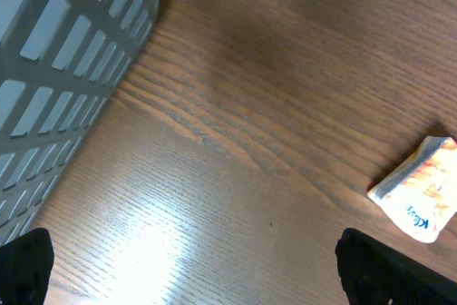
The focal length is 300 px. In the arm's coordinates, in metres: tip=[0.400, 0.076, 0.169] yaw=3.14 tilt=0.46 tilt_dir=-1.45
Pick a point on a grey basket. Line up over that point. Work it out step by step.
Grey basket: pixel (21, 45)
Where the gripper would land: (202, 178)
Offset right in the image ≈ -0.061 m
Offset up in the image ≈ 0.068 m
Image right, in the arm's axes = (cos(yaw), sin(yaw)) = (cos(3.14), sin(3.14)) = (-1.000, 0.002)
Image up, in the arm's axes = (-sin(yaw), cos(yaw)) = (-0.002, -1.000)
Move = offset right × image right + offset up × image up = -0.061 × (-1.000, 0.002) + 0.068 × (-0.002, -1.000) = (0.061, -0.068) m
New position = tip + move = (0.400, 0.076) + (0.061, -0.068) = (0.461, 0.008) m
Distance to move = √(0.061² + (-0.068)²) = 0.091 m
Lined up before the move (within 0.02 m)? 0.091 ≥ 0.02, so no
